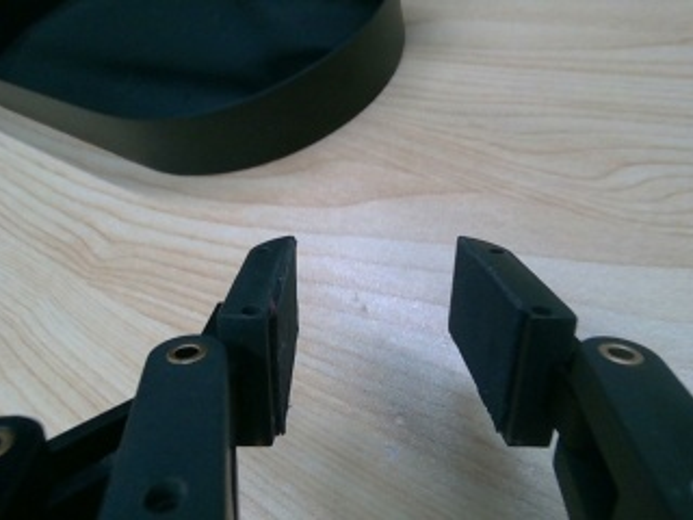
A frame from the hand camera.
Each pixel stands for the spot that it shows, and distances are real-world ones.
the spot at x=546, y=332 ↔ the spot at x=191, y=102 distance: 20.5 centimeters
the spot at x=425, y=102 ↔ the spot at x=518, y=139 distance: 4.2 centimeters
the spot at x=139, y=102 ↔ the spot at x=115, y=163 distance: 4.3 centimeters
